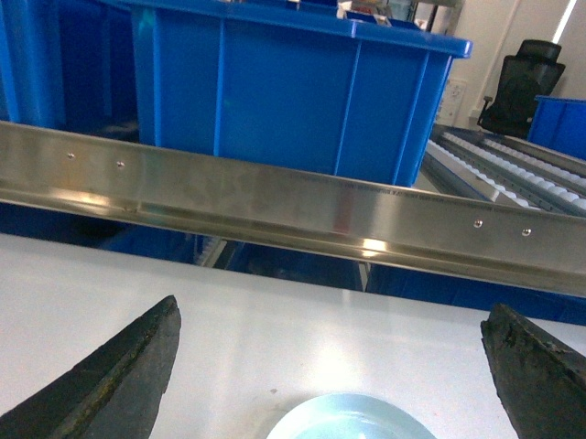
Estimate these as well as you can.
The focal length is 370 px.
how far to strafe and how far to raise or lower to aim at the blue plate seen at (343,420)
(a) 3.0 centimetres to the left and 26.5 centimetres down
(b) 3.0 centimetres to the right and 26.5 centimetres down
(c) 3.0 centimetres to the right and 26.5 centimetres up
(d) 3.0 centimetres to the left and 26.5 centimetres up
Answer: (b) 3.0 centimetres to the right and 26.5 centimetres down
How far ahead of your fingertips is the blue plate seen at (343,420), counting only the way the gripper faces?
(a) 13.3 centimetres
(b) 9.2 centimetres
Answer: (a) 13.3 centimetres
